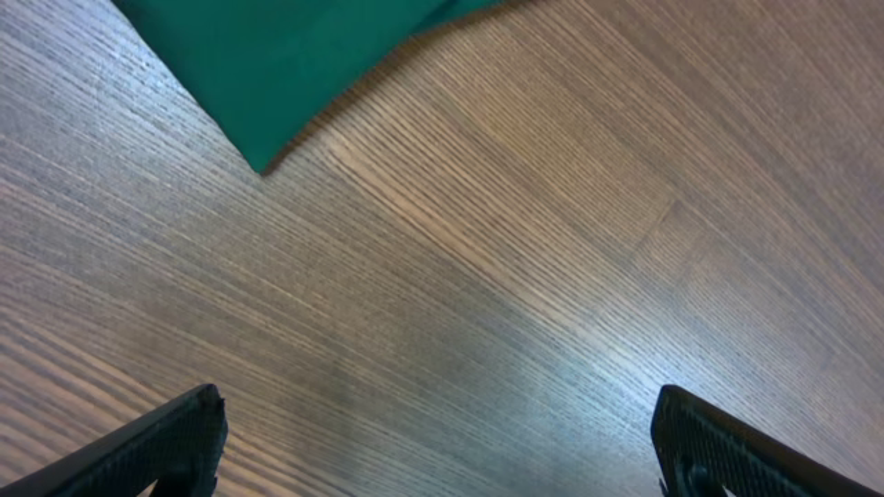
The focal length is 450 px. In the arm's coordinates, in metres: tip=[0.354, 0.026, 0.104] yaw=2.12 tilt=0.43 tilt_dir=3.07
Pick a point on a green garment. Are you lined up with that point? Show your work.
Green garment: pixel (265, 55)
Where the gripper would land: (376, 294)
Error right in the picture ≈ -0.042 m
Error up in the picture ≈ 0.094 m
Picture right, in the arm's axes = (cos(yaw), sin(yaw)) = (cos(2.12), sin(2.12)) = (-0.522, 0.853)
Picture up, in the arm's axes = (-sin(yaw), cos(yaw)) = (-0.853, -0.522)
Move = error right · picture right + error up · picture up = -0.042 · (-0.522, 0.853) + 0.094 · (-0.853, -0.522) = (-0.058, -0.085) m
Goal = tip + move = (0.354, 0.026) + (-0.058, -0.085) = (0.296, -0.059) m
Length of the move = √((-0.058)² + (-0.085)²) = 0.103 m
Lined up (within 0.02 m)? 0.103 ≥ 0.02, so no
